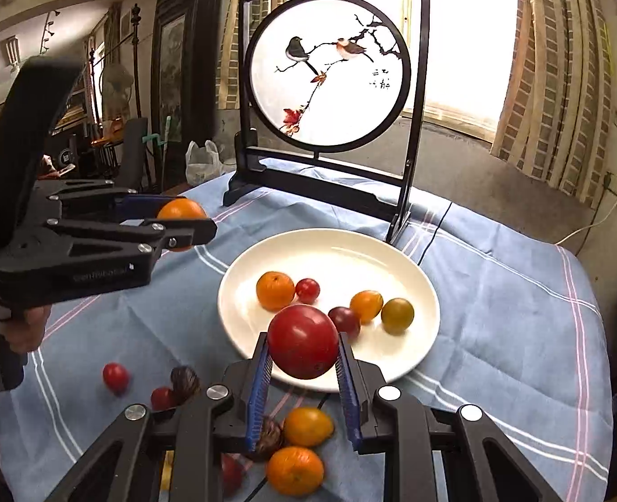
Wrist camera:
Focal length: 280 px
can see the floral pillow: 0
pixel (131, 391)-pixel (189, 89) closer to camera: pixel (131, 391)
the black-framed round bird screen at (330, 100) → pixel (152, 302) length: 0.410 m
real distance pixel (307, 455) to pixel (472, 220): 0.566 m
